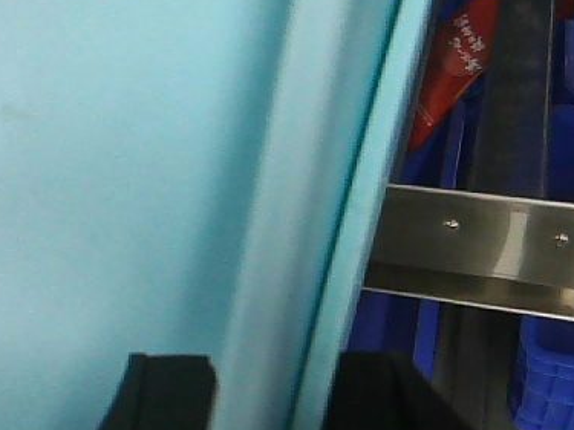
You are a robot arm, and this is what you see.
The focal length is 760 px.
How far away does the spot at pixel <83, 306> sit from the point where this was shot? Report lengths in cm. 17.3
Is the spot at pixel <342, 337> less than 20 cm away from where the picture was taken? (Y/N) Y
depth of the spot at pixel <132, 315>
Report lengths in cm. 17.0
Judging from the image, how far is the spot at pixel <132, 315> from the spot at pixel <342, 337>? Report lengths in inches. 3.1
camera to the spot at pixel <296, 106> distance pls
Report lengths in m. 0.106
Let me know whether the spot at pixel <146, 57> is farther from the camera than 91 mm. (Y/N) Y
